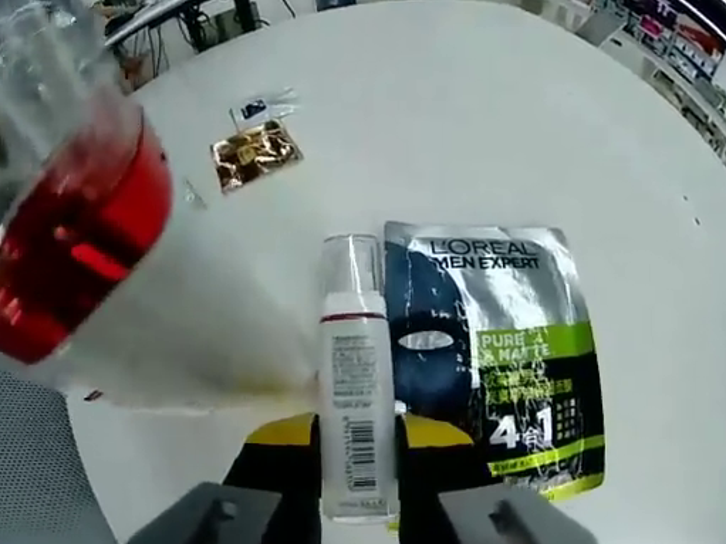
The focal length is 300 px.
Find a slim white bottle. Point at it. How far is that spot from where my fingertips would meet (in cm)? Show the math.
Where the fingertips would meet: pixel (388, 406), depth ≈ 12.8 cm
Slim white bottle: pixel (355, 370), depth ≈ 10.6 cm
Ahead = object depth − fingertip depth = 10.6 − 12.8 = -2.2 cm
Right of the fingertips ≈ -1.4 cm
Down from the fingertips ≈ -2.4 cm
Total distance = √(ahead² + right² + down²) = √((-2.2)² + (-1.4)² + (-2.4)²) = 3.5 cm
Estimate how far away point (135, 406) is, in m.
0.13
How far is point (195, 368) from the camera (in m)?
0.14
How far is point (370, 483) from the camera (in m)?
0.09
